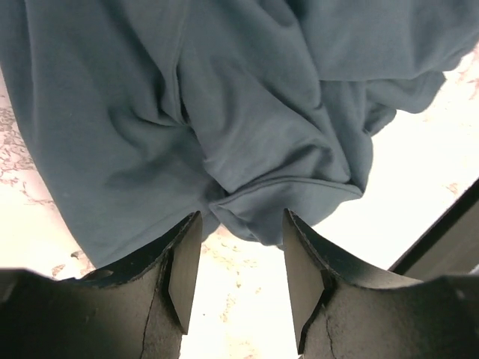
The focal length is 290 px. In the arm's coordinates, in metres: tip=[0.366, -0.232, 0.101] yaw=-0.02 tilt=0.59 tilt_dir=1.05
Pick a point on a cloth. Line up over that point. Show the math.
Cloth: at (236, 111)
Where the gripper would land: (219, 184)
Offset right in the picture ≈ 0.014 m
Offset up in the picture ≈ 0.046 m
Picture right, in the arm's axes = (cos(yaw), sin(yaw)) = (cos(-0.02), sin(-0.02)) = (1.000, -0.020)
Picture up, in the arm's axes = (-sin(yaw), cos(yaw)) = (0.020, 1.000)
Move = offset right × picture right + offset up × picture up = 0.014 × (1.000, -0.020) + 0.046 × (0.020, 1.000) = (0.015, 0.046) m
New position = tip + move = (0.366, -0.232) + (0.015, 0.046) = (0.381, -0.186) m
Length of the move = √(0.015² + 0.046²) = 0.048 m
Lined up to begin with (within 0.02 m)? 0.048 ≥ 0.02, so no
